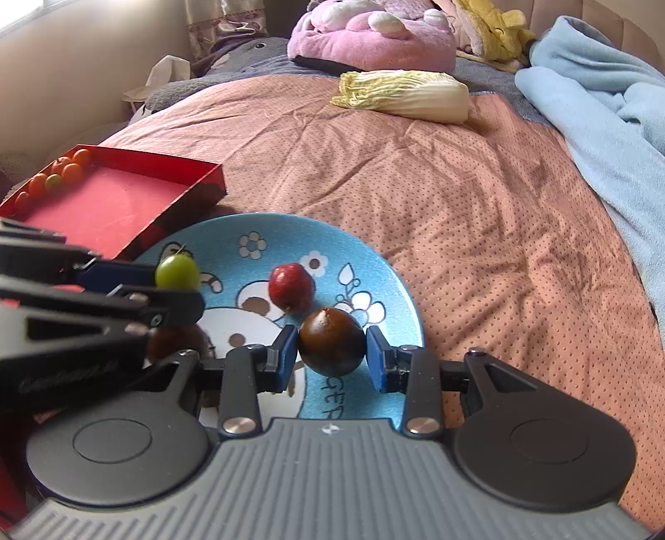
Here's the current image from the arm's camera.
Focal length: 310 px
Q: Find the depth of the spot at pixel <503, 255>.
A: 9.5 inches.
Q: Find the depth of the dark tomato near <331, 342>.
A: 5.3 inches.
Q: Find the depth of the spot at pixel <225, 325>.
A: 7.8 inches.
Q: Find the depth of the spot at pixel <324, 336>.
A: 5.4 inches.
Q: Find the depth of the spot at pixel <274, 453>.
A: 1.8 inches.
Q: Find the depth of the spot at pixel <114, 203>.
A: 10.9 inches.
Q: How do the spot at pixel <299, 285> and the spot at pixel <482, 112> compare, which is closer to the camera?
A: The spot at pixel <299, 285>.
